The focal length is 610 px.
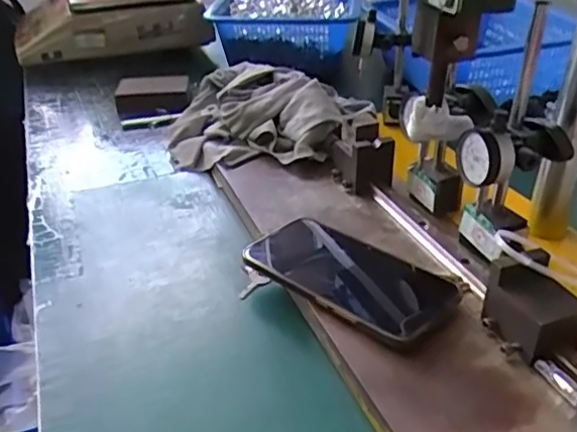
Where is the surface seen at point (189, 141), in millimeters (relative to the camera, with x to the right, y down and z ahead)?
(-114, -85, 697)

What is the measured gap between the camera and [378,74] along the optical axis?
69.0cm

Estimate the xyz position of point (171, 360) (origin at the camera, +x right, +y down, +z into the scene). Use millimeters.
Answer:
(-83, 103, 436)

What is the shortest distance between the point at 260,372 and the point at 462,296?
0.504 feet

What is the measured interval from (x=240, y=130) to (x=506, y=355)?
15.38 inches

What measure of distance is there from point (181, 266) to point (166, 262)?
15mm

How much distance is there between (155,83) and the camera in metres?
0.877

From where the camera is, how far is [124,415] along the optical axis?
1.301 feet

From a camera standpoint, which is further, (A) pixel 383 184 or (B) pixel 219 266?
(A) pixel 383 184

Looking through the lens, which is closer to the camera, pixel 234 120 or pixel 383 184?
pixel 383 184

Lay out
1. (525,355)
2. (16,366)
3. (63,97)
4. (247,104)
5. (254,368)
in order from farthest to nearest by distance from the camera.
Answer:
(16,366)
(63,97)
(247,104)
(254,368)
(525,355)

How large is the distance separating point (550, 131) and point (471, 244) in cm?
11.1

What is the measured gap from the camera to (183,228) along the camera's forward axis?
58.3 cm

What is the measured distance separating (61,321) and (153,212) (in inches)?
6.44

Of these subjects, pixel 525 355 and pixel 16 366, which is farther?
pixel 16 366

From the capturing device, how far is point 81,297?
1.604ft

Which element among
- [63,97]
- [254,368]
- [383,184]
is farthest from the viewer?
[63,97]

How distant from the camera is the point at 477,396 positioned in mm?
365

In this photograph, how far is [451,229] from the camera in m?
0.508

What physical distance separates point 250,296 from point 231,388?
0.296ft

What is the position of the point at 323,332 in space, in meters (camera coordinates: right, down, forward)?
(0.025, 0.082, 0.431)

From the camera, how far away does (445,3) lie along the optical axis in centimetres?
36.2

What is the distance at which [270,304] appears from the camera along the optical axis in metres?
0.485
